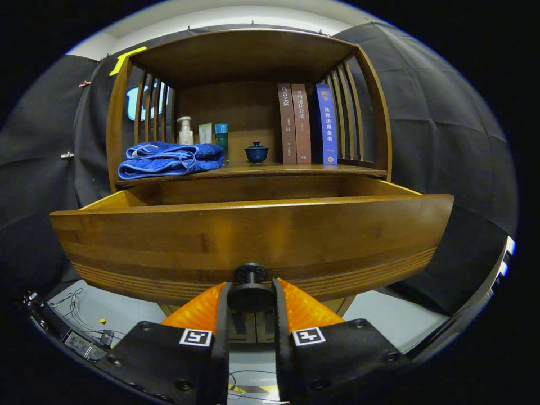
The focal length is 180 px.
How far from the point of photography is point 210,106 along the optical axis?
534mm

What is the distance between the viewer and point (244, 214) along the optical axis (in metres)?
0.132

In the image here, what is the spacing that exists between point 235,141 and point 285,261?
21.12 inches

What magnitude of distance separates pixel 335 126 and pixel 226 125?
0.968ft

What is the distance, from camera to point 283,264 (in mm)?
147

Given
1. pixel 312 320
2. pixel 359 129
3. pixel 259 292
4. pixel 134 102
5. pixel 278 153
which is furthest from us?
pixel 134 102

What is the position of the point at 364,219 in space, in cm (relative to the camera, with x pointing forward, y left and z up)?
(14.6, -8.3, -1.6)

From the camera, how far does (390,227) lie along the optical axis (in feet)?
0.500

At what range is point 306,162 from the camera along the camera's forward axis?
46.0 centimetres

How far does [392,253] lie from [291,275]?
118mm

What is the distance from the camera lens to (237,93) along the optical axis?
1.735ft

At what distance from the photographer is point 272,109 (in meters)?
0.556

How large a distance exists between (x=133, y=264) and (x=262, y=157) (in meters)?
0.437

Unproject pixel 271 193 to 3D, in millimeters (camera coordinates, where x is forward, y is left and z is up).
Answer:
(365, -3, 20)

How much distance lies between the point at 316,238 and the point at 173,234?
11.6cm

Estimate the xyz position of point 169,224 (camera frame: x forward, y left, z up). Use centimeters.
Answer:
(12.7, 7.8, -1.9)

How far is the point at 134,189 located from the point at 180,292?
254mm

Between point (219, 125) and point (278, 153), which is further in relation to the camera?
point (278, 153)

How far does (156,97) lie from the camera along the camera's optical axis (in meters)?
0.370

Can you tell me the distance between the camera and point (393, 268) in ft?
0.557

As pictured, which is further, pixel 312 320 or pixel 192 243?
pixel 192 243

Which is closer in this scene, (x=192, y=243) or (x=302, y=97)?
(x=192, y=243)

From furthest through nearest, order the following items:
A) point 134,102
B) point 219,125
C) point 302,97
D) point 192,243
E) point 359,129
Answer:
point 134,102 > point 219,125 > point 302,97 > point 359,129 > point 192,243
